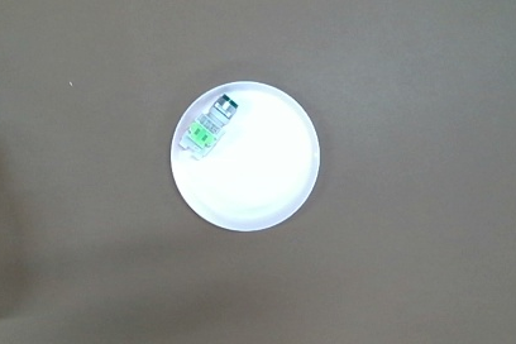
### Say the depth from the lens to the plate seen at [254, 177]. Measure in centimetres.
62.2 cm

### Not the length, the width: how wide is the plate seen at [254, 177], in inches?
7.3 in

